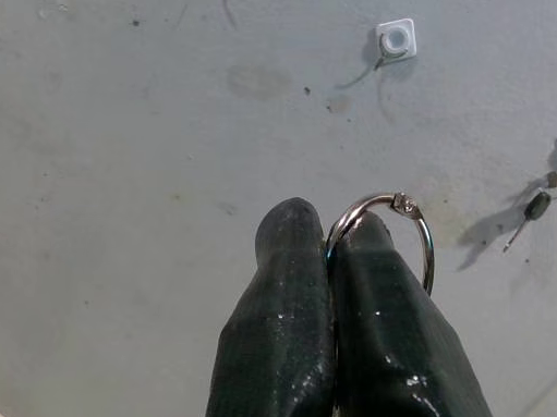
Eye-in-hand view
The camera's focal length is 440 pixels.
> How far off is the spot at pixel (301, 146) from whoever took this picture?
Approximately 21.7 in
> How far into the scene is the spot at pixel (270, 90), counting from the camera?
Approximately 21.5 in
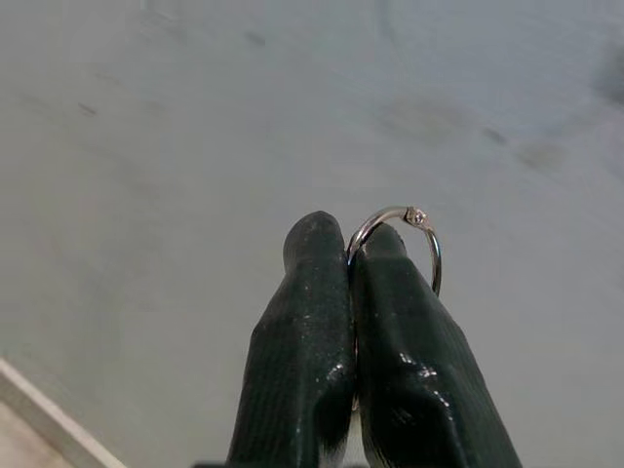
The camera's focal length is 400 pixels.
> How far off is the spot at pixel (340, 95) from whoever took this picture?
Approximately 15.8 in
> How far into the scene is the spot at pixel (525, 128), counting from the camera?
Approximately 13.8 in
